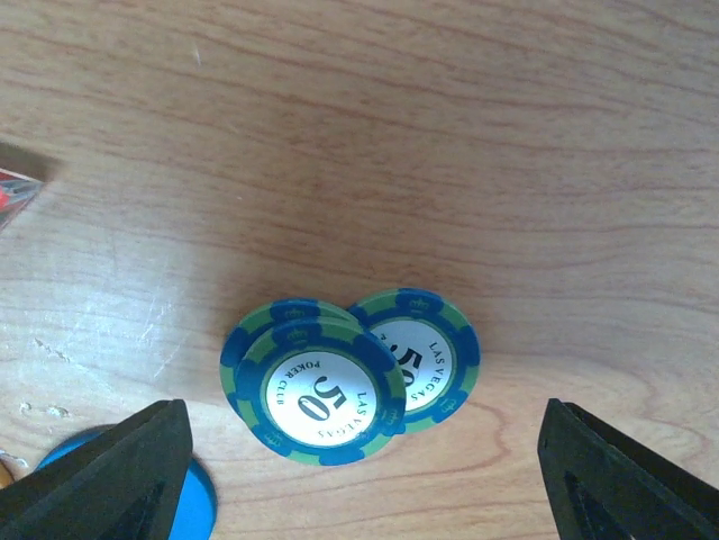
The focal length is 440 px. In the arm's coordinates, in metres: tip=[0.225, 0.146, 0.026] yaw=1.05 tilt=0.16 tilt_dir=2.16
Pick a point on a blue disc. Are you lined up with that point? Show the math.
Blue disc: at (430, 336)
Where the gripper would land: (363, 407)
Gap right in the image ≈ 0.016 m
Gap up in the image ≈ 0.014 m
Image right, in the arm's axes = (cos(yaw), sin(yaw)) = (cos(1.05), sin(1.05)) = (0.498, 0.867)
Image up, in the arm's axes = (-sin(yaw), cos(yaw)) = (-0.867, 0.498)
Move = gap right × image right + gap up × image up = 0.016 × (0.498, 0.867) + 0.014 × (-0.867, 0.498) = (-0.004, 0.021) m
New position = tip + move = (0.225, 0.146) + (-0.004, 0.021) = (0.221, 0.167) m
Distance to move = √((-0.004)² + 0.021²) = 0.021 m
Lined up (within 0.02 m)? 0.021 ≥ 0.02, so no
